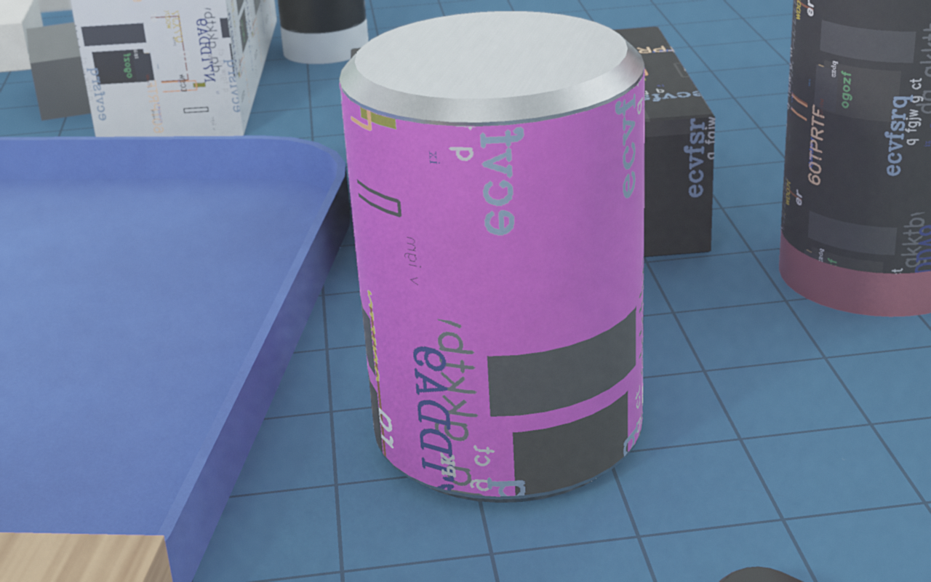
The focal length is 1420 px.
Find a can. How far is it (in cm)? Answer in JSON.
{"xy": [500, 249], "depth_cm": 32.9}
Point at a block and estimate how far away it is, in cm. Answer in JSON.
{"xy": [57, 71], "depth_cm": 63.3}
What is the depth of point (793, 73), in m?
0.436
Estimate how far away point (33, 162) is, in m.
0.568
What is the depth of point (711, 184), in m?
0.476
